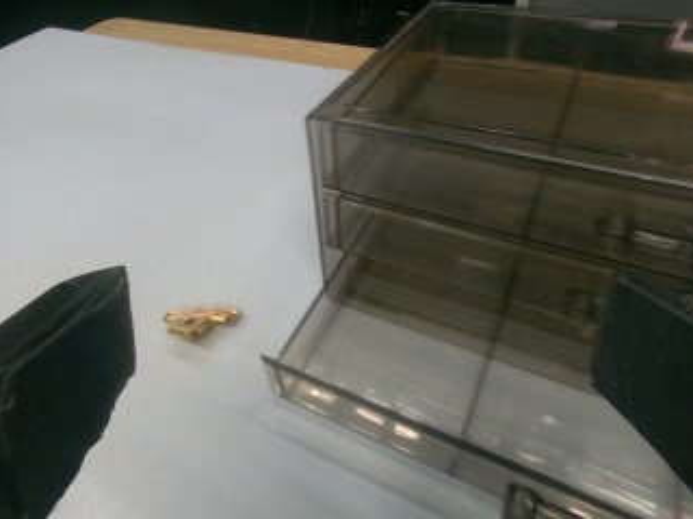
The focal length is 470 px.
I'd like to know the distance between the surface at column 35, row 83 and the surface at column 468, row 398. (in inches) Digits only.
19.9
Quick one: the surface at column 520, row 109 nearer the lens than the surface at column 618, row 284? Write 1 for yes and 0 for no.
0
how far away is the surface at column 468, row 398 from the camera in this shot
(in inches) Digits only.
8.0
Looking at this photo, what's the depth of the surface at column 568, row 254 (inches)? Digits only.
6.4
What's the z-distance of the surface at column 330, row 368 from the camera (inches)? Digits only.
8.5
The surface at column 35, row 83 vs the surface at column 165, row 195, which is nearer the lens?
surface at column 165, row 195
